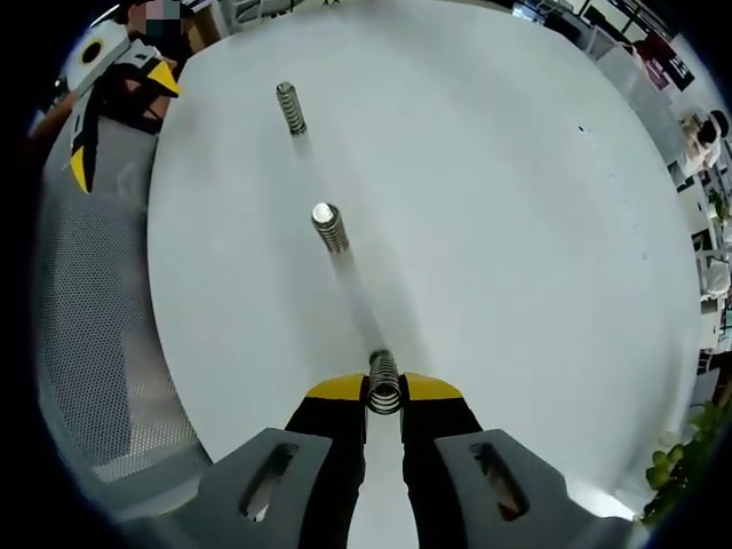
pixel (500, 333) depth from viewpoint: 16.4 cm
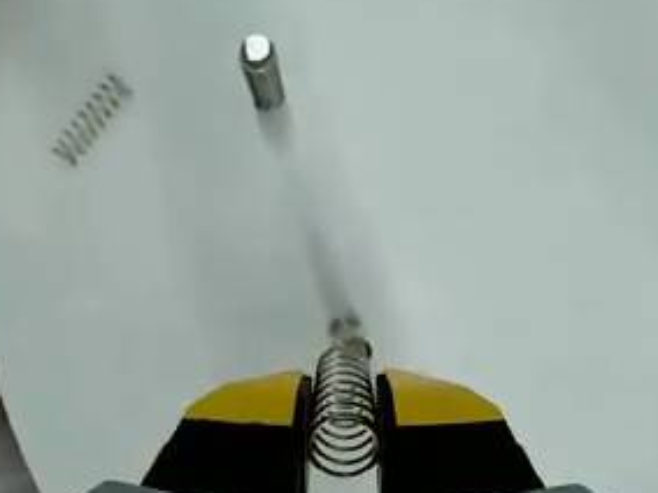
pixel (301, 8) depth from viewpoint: 24.0 cm
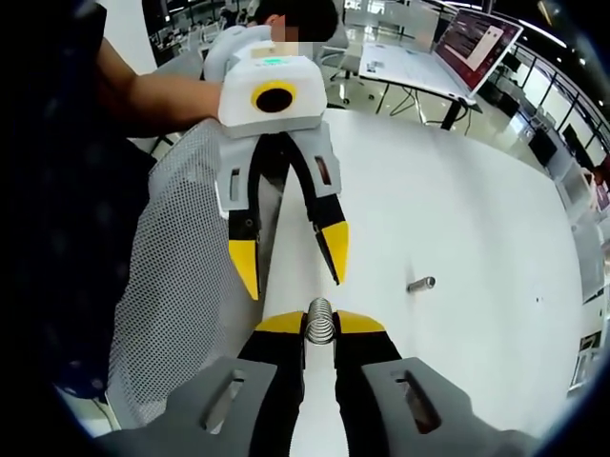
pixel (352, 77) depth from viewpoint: 211.1 cm
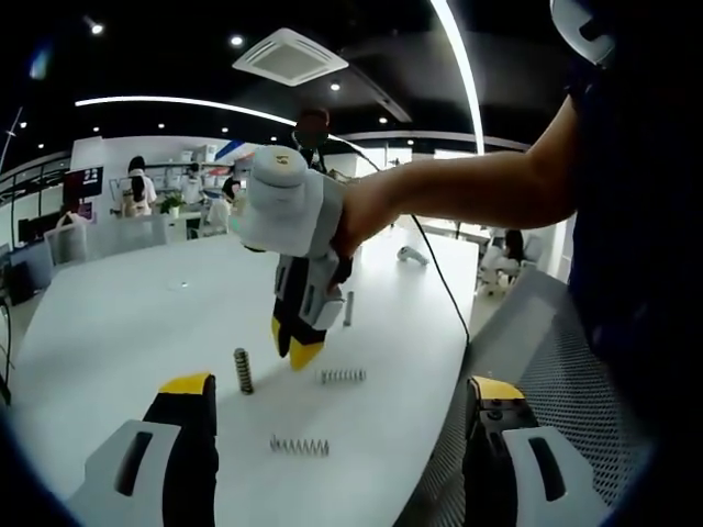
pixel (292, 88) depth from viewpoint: 298.8 cm
